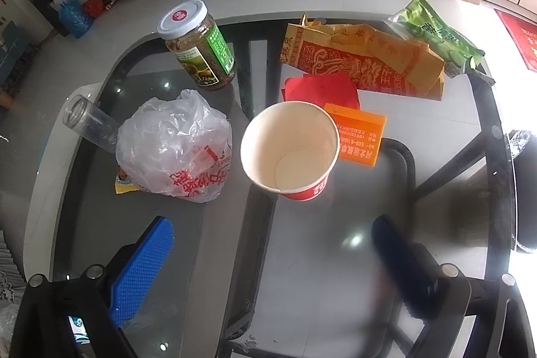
How wide is the red paper cup, for grasping purposes? 71 mm
what is distance of the plastic bag at pixel x=174, y=146 to the camera 203 mm
Need the farther of the green packet and the orange box at pixel x=361, y=130 from the camera. the green packet
Compare the depth of the green label at pixel x=216, y=41 and the red paper cup. Which is farther? the green label
